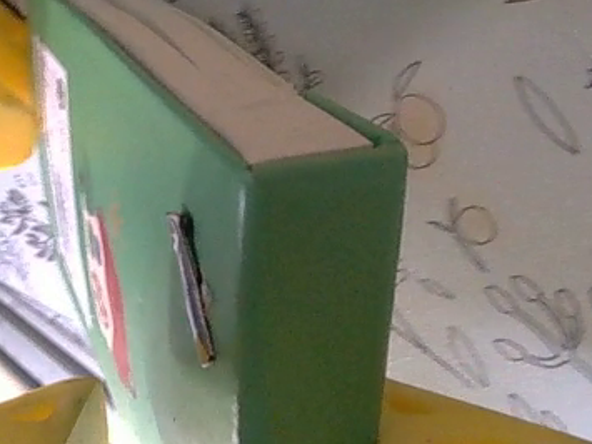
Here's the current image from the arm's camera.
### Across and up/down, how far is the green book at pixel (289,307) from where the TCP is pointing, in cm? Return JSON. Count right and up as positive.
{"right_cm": 0.6, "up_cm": 3.3}

